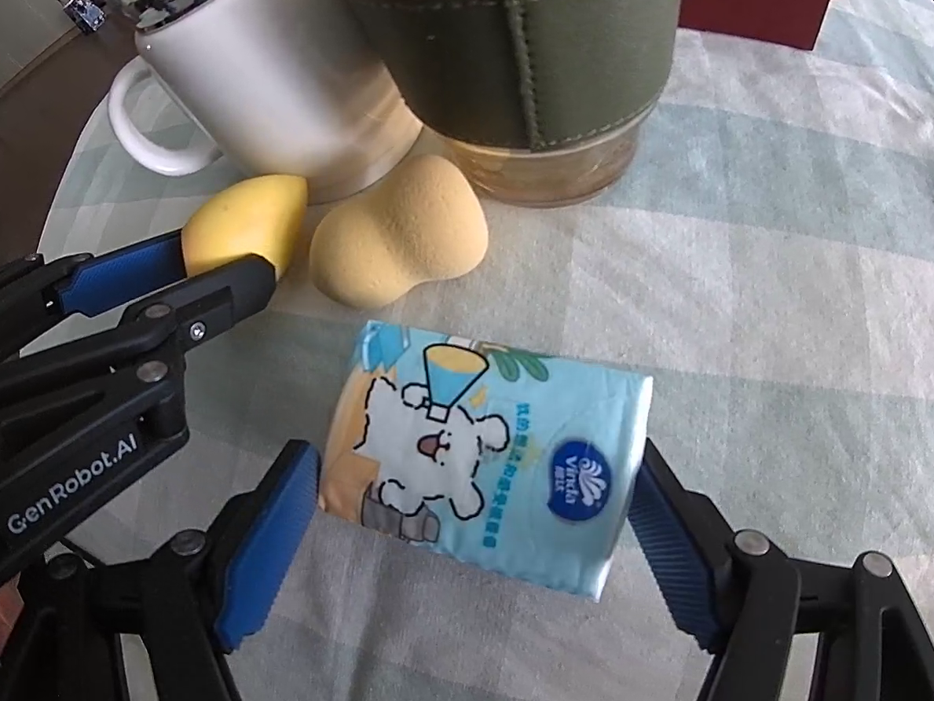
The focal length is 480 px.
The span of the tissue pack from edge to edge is 51 mm.
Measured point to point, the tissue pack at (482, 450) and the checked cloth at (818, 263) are 127 mm apart.
